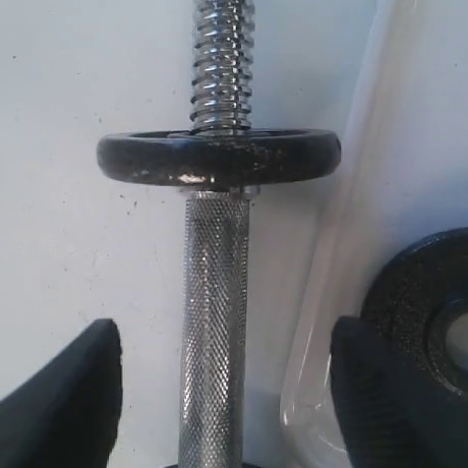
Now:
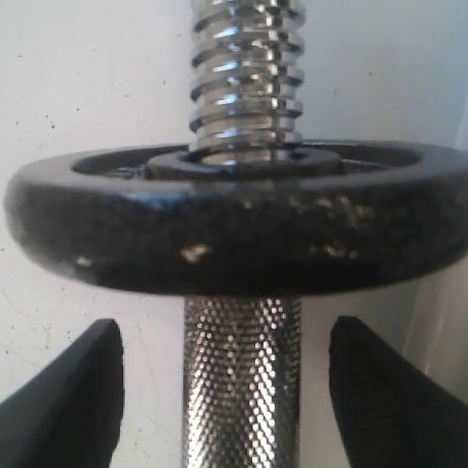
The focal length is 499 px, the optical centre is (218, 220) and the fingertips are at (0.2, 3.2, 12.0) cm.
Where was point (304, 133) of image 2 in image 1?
[254, 123]
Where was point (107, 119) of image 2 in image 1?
[138, 115]
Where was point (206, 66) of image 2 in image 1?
[199, 85]
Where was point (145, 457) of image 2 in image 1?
[159, 334]
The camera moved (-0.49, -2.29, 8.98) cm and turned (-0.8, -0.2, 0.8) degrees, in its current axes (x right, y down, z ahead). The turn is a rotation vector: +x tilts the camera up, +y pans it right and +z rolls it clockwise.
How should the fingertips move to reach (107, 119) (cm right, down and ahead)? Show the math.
In image 1: (138, 115)
Lens distortion: small
Corrected for the turn = (138, 115) rotated by (0.8, 0.2, -0.8) degrees = (138, 109)
Shift in x = 138 - 107 = 31 px
Pixels from centre = 138 - 218 = -80 px
Depth = (focal length × move right - pixels from centre × move ahead) / shift = (499 × (-0.49) - (-80) × 8.98) / 31 = (-244.51 - (-718.4)) / 31 = 473.89 / 31 = 15.3 cm
Right of the camera = (x - centre x) × depth / focal length = (107 - 218) × 15.3 / 499 = -3.4 cm
Down from the camera = (y - centre y) × depth / focal length = (119 - 220) × 15.3 / 499 = -3.1 cm
Offset = (right, down, depth) - fingertips = (-3.4, -3.1, 15.3) - (0.2, 3.2, 12.0) = (-3.6, -6.3, 3.3) cm
Is that point where the fingertips would close? no
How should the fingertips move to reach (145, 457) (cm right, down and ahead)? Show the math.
In image 1: (159, 334)
Lens distortion: small
Corrected for the turn = (159, 334) rotated by (0.8, 0.2, -0.8) degrees = (162, 327)
Shift in y = 327 - 457 = -130 px
Pixels from centre = 327 - 220 = 107 px
Depth = (focal length × move down - pixels from centre × move ahead) / shift = (499 × (-2.29) - 107 × 8.98) / (-130) = (-1142.71 - 960.86) / (-130) = -2103.57 / (-130) = 16.2 cm
Right of the camera = (x - centre x) × depth / focal length = (145 - 218) × 16.2 / 499 = -2.4 cm
Down from the camera = (y - centre y) × depth / focal length = (457 - 220) × 16.2 / 499 = 7.7 cm
Offset = (right, down, depth) - fingertips = (-2.4, 7.7, 16.2) - (0.2, 3.2, 12.0) = (-2.6, 4.5, 4.2) cm
Is that point where the fingertips would close? no
